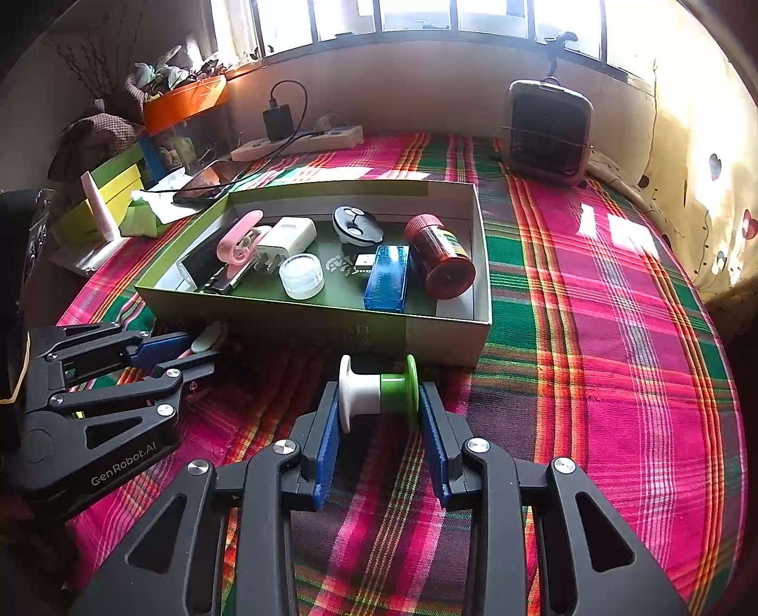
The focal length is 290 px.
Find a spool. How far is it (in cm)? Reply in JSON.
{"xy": [364, 394], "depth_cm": 11.2}
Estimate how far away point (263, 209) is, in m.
0.26
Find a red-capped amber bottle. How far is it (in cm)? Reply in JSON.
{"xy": [448, 272], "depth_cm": 15.9}
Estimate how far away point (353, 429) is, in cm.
13.0
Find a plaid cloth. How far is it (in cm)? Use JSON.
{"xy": [601, 366], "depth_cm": 13.3}
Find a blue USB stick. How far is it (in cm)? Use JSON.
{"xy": [385, 289], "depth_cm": 16.5}
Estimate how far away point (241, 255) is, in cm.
20.0
